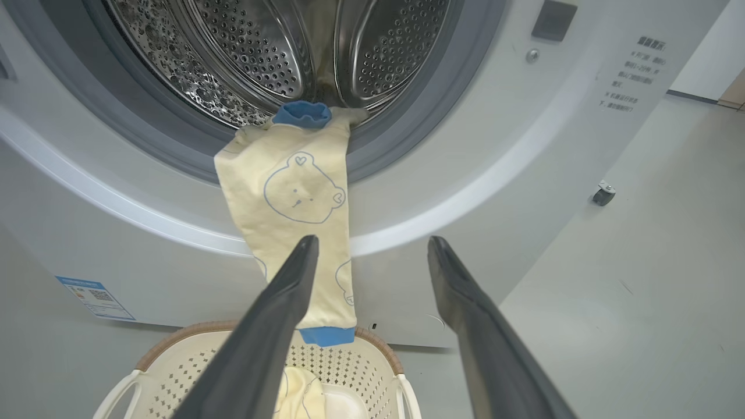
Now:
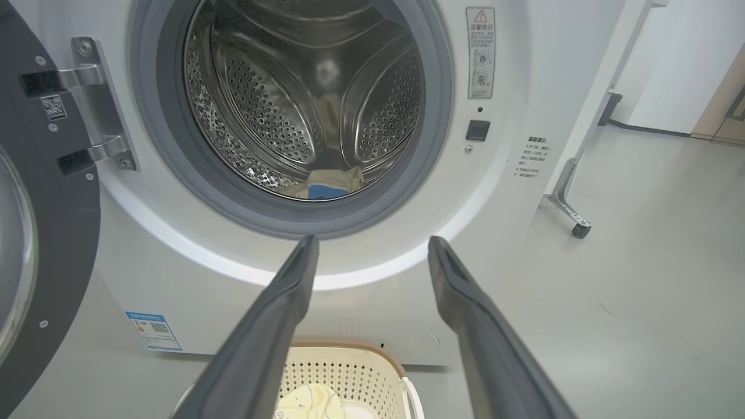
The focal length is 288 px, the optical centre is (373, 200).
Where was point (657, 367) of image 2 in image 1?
[680, 354]
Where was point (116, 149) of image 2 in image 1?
out of view
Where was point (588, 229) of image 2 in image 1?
[611, 196]
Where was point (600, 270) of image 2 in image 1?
[623, 243]
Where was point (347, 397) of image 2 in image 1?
[330, 381]
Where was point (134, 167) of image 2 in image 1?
[5, 74]
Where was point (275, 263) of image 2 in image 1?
[232, 223]
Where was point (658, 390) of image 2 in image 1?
[680, 380]
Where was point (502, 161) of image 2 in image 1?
[585, 80]
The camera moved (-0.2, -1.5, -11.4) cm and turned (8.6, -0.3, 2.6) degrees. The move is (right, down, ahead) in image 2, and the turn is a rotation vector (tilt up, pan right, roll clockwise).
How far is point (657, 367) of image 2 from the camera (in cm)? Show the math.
In image 1: (680, 354)
Lens distortion: too large to triangulate
Depth ≈ 57.7 cm
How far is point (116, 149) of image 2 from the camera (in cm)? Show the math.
In image 1: out of view, so can't triangulate
Depth ≈ 29.6 cm
